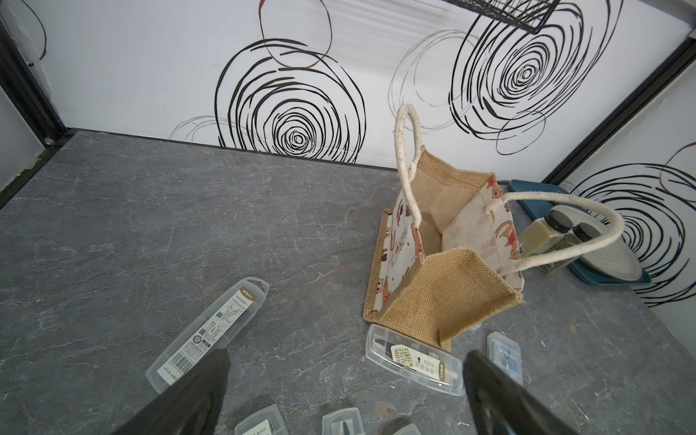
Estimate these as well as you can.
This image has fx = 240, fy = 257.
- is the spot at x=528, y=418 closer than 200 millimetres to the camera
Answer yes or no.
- yes
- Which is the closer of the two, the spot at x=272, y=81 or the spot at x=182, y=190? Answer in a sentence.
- Looking at the spot at x=272, y=81 and the spot at x=182, y=190, the camera sits closer to the spot at x=182, y=190.
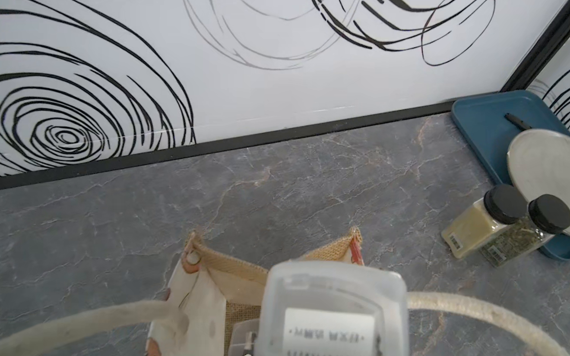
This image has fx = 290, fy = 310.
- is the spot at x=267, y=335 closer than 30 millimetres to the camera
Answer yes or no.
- no
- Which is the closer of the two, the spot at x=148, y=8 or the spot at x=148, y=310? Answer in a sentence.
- Looking at the spot at x=148, y=8 and the spot at x=148, y=310, the camera sits closer to the spot at x=148, y=310.
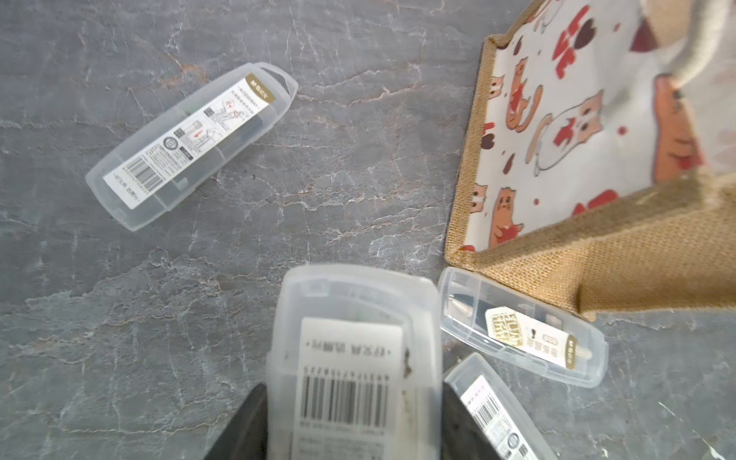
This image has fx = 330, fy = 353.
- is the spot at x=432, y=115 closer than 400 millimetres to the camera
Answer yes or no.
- yes
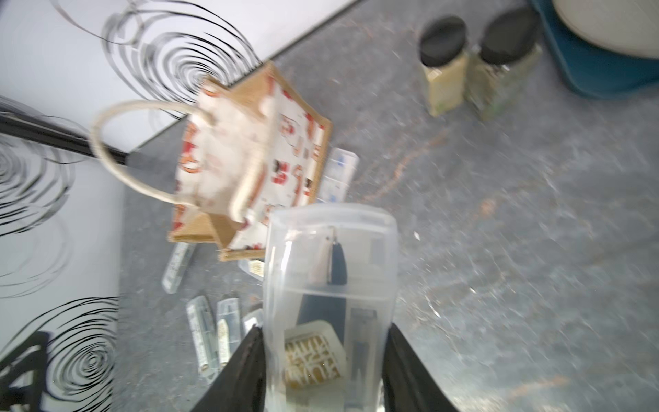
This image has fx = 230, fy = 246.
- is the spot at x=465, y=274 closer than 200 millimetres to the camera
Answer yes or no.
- no
